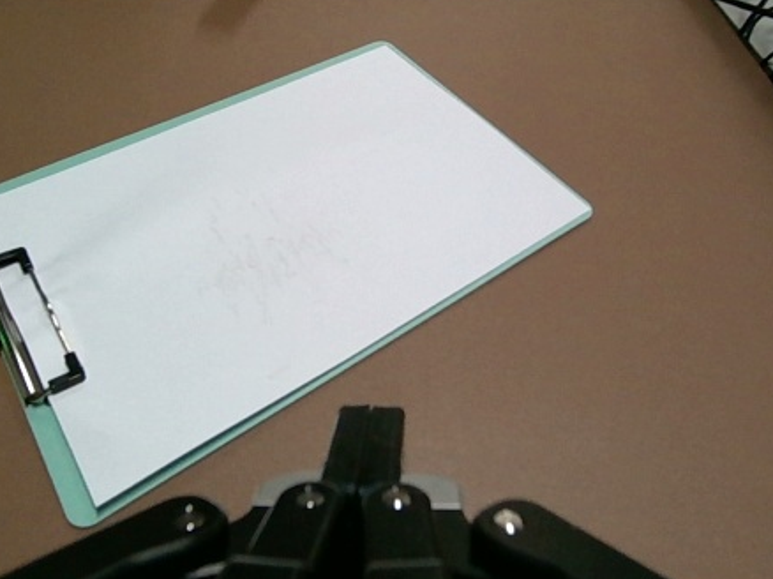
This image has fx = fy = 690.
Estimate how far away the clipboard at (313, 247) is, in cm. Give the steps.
Actual span: about 31.0 cm
Endpoints: (9, 368), (534, 161)
Apparent span = sqrt((534 - 9)^2 + (368 - 161)^2) = 564 px
Distance = focal length * actual span / apparent span = 690 * 31.0 / 564 = 37.9 cm
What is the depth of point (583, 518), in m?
0.287
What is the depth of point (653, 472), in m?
0.302
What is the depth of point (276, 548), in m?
0.105
